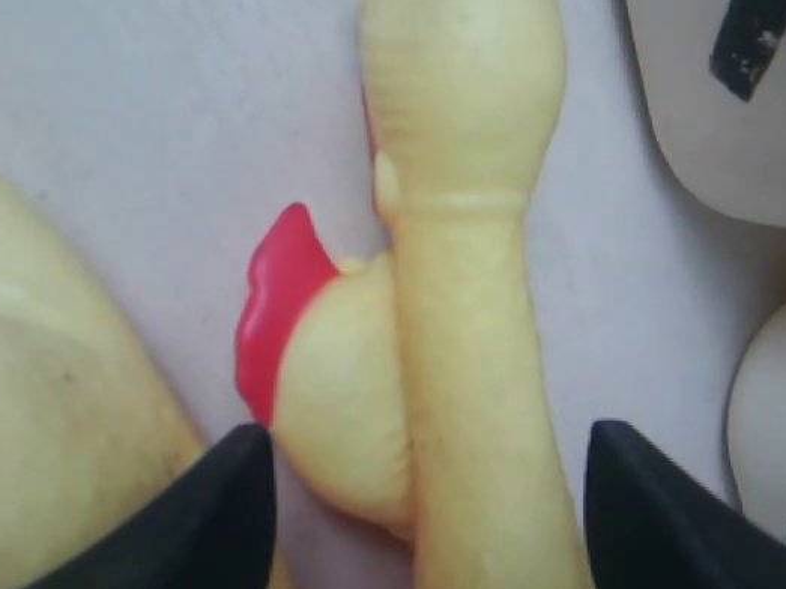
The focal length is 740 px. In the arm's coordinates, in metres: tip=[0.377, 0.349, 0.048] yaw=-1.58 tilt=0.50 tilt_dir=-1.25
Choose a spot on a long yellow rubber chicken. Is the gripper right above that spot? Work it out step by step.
Long yellow rubber chicken: pixel (69, 433)
Going straight down, the gripper lands at: (357, 412)
Offset right in the picture ≈ -0.050 m
Offset up in the picture ≈ 0.014 m (measured parallel to the ground, though from here the point appears below the landing spot)
Picture right, in the arm's axes = (cos(yaw), sin(yaw)) = (cos(-1.58), sin(-1.58)) = (-0.009, -1.000)
Picture up, in the arm's axes = (-sin(yaw), cos(yaw)) = (1.000, -0.009)
Move = offset right × picture right + offset up × picture up = -0.050 × (-0.009, -1.000) + 0.014 × (1.000, -0.009) = (0.014, 0.050) m
New position = tip + move = (0.377, 0.349) + (0.014, 0.050) = (0.391, 0.399) m
Distance to move = √(0.014² + 0.050²) = 0.052 m
Lined up (within 0.02 m)? 0.052 ≥ 0.02, so no
